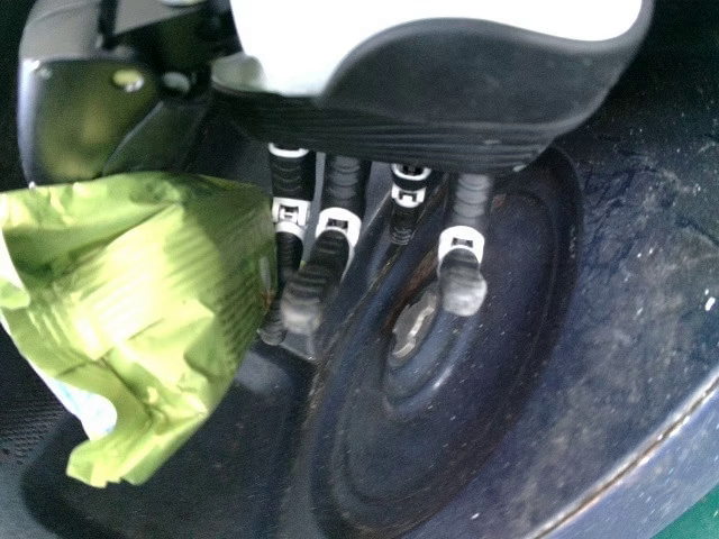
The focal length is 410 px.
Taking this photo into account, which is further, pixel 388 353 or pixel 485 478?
pixel 388 353

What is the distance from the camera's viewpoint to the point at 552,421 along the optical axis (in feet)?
0.317

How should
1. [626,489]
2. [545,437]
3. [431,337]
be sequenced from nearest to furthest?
[626,489], [545,437], [431,337]

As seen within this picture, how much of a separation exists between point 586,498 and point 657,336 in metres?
0.040

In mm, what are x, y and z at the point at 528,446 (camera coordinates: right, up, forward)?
(41, -55, 98)

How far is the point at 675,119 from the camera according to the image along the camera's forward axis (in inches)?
4.10

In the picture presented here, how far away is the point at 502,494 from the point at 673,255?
0.077 meters

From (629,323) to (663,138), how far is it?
62 millimetres

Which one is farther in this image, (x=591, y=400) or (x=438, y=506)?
(x=438, y=506)

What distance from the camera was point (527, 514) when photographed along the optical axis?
0.269 ft

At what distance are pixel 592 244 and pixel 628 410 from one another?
60 millimetres

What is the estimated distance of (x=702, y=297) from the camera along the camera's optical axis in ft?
0.234

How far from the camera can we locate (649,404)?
0.232 feet

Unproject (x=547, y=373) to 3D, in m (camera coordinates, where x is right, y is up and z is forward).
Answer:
(0.050, -0.038, 0.110)

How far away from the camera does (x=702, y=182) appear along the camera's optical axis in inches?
3.36

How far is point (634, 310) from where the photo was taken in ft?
0.298

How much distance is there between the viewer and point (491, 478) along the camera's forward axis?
104mm

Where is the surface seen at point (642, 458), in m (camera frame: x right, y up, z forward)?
(0.055, -0.044, 0.066)

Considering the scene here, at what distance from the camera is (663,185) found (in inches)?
3.93

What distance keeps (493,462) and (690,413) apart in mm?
63

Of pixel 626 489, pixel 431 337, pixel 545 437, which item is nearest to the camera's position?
pixel 626 489

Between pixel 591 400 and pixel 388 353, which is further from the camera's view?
pixel 388 353

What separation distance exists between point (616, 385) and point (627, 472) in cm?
2.2
